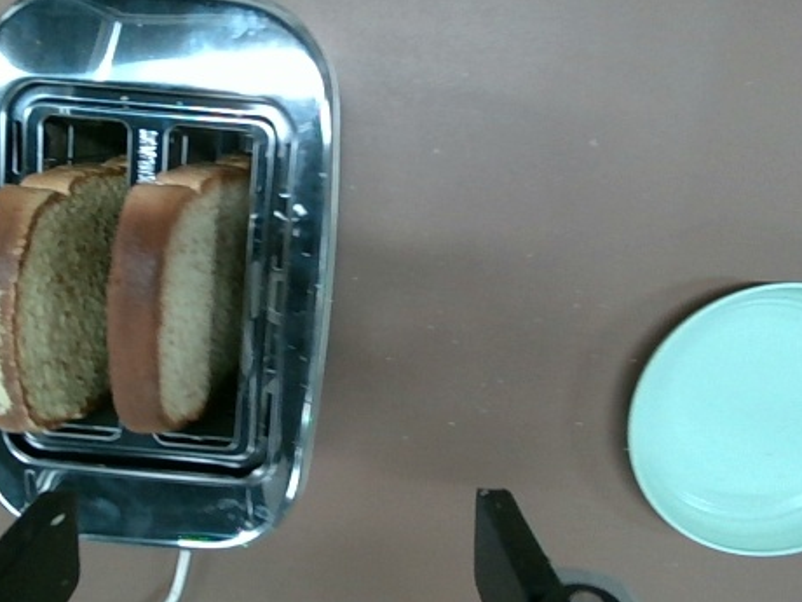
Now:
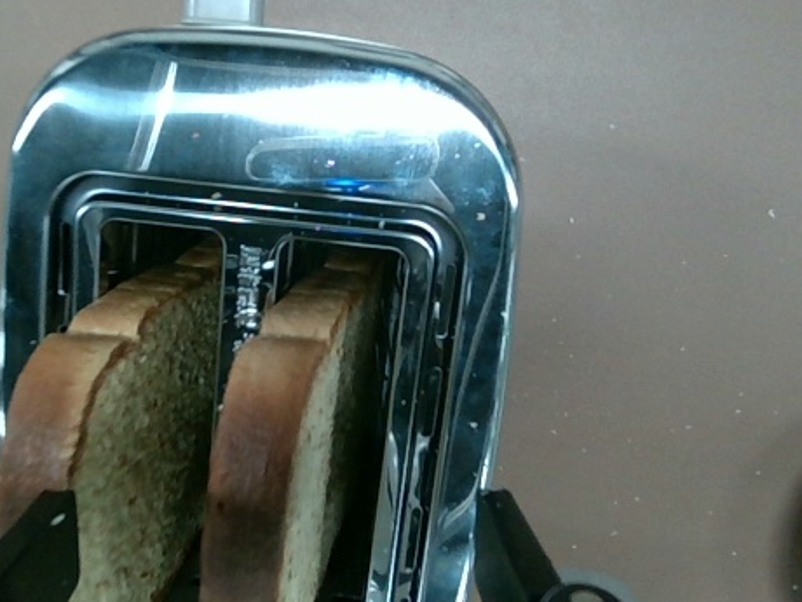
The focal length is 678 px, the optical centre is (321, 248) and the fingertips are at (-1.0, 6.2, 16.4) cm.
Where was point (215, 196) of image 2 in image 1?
[122, 98]
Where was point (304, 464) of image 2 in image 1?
[180, 267]
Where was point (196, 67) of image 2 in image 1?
[105, 6]
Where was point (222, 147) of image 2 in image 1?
[125, 61]
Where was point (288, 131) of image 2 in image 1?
[169, 50]
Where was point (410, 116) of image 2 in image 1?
[252, 38]
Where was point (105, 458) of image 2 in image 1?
[45, 269]
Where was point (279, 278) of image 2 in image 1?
[170, 159]
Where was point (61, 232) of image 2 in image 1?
[14, 127]
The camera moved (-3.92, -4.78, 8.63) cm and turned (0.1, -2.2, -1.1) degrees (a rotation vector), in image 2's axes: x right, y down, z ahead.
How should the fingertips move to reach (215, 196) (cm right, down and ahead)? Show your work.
Same point in image 1: (122, 98)
Lens distortion: small
With the camera's turn undone = (122, 98) rotated by (-0.1, 2.2, 1.1) degrees = (153, 97)
Parallax in y = 97 - 196 = -99 px
Pixels from centre = 97 - 248 = -151 px
Depth = (focal length · move down - pixels from centre · move ahead) / parallax = (678 · (-4.78) - (-151) · 8.63) / (-99) = (-3240.84 - (-1303.13)) / (-99) = -1937.71 / (-99) = 19.6 cm
Right of the camera = (x - centre x) · depth / focal length = (215 - 321) · 19.6 / 678 = -3.1 cm
Down from the camera = (y - centre y) · depth / focal length = (196 - 248) · 19.6 / 678 = -1.5 cm
From the fingertips = (right, down, depth) - fingertips = (-3.1, -1.5, 19.6) - (-1.0, 6.2, 16.4) = (-2.1, -7.7, 3.2) cm
Between the fingers? no
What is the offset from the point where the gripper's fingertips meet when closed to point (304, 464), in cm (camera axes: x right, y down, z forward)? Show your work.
Same point in image 1: (180, 267)
Lens distortion: small
With the camera's turn undone = (180, 267) rotated by (-0.1, 2.2, 1.1) degrees = (207, 266)
Parallax in y = 266 - 464 = -198 px
Pixels from centre = 266 - 248 = 18 px
Depth = (focal length · move down - pixels from centre · move ahead) / parallax = (678 · (-4.78) - 18 · 8.63) / (-198) = (-3240.84 - 155.34) / (-198) = -3396.18 / (-198) = 17.2 cm
Right of the camera = (x - centre x) · depth / focal length = (304 - 321) · 17.2 / 678 = -0.4 cm
Down from the camera = (y - centre y) · depth / focal length = (464 - 248) · 17.2 / 678 = 5.5 cm
From the fingertips = (right, down, depth) - fingertips = (-0.4, 5.5, 17.2) - (-1.0, 6.2, 16.4) = (0.6, -0.7, 0.8) cm
Between the fingers? maybe
